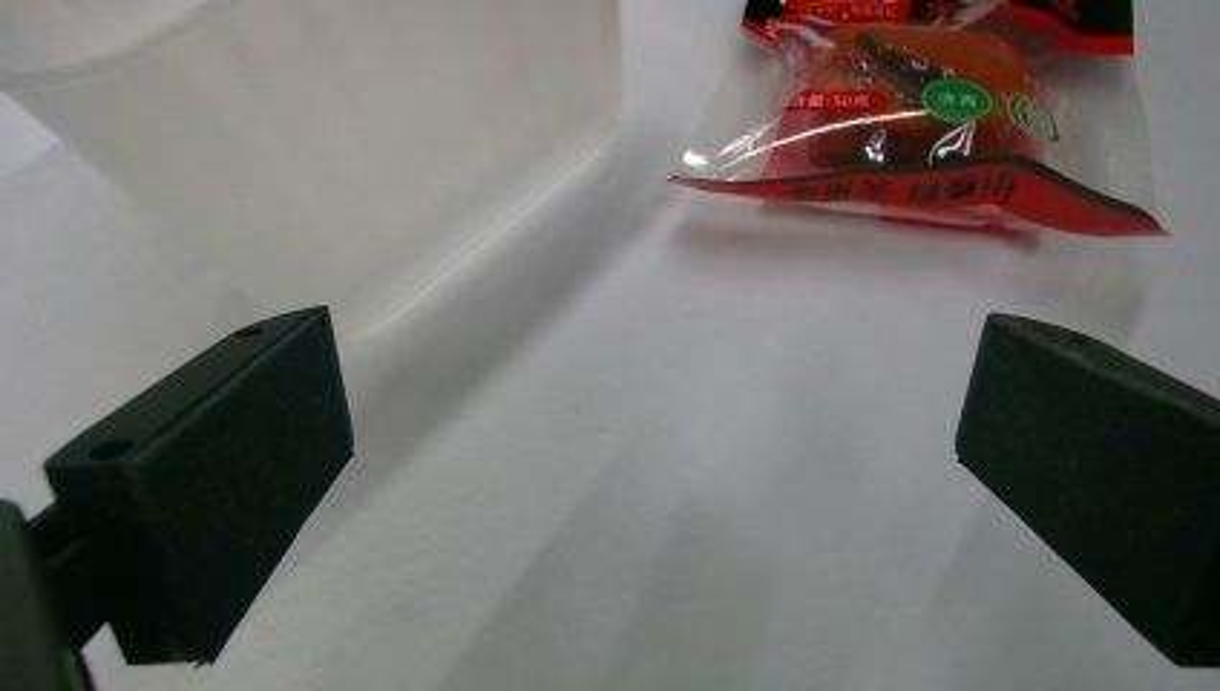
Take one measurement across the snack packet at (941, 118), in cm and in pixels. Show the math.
Physical span: about 12.8 cm
Endpoints: (709, 118), (1143, 118)
Span in pixels = 1143 - 709 = 434 px
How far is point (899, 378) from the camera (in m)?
0.147
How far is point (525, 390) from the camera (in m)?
0.159
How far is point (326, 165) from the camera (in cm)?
13.7
